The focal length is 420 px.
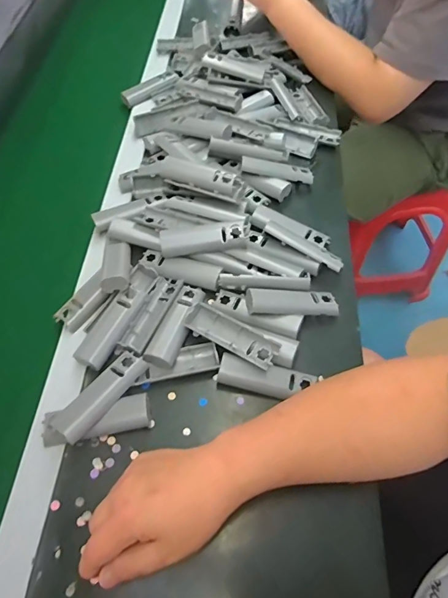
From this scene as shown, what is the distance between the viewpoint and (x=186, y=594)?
1.122 ft

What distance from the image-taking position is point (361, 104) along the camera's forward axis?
72.2 centimetres

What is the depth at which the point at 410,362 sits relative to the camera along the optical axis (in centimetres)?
36.9

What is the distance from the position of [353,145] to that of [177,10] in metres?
0.491

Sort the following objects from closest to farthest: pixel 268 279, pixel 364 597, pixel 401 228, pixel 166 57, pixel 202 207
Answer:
pixel 364 597, pixel 268 279, pixel 202 207, pixel 166 57, pixel 401 228

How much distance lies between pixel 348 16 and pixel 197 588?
1.679 m

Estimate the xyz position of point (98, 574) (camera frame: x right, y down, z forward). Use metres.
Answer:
(-0.097, 0.213, 0.322)

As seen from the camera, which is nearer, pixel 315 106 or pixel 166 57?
pixel 315 106

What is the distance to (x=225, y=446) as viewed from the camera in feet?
1.130

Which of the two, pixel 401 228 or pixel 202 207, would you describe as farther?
pixel 401 228

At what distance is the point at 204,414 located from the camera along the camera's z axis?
42.5 cm

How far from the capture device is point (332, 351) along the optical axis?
47.2cm

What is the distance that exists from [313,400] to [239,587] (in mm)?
166

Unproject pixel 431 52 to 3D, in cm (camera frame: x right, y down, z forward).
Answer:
(32.1, -38.1, 64.2)

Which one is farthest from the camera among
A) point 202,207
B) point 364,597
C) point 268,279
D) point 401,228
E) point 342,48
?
point 401,228

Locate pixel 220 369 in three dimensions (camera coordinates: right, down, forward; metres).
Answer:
(-0.004, 0.074, 0.431)

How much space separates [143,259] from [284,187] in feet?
0.734

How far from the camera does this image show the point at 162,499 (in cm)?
31.6

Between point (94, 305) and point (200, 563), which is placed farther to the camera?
point (94, 305)

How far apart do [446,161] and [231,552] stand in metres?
0.889

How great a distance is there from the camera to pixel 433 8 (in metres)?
0.612

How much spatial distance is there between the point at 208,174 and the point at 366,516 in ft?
1.386

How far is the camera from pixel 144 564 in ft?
1.028
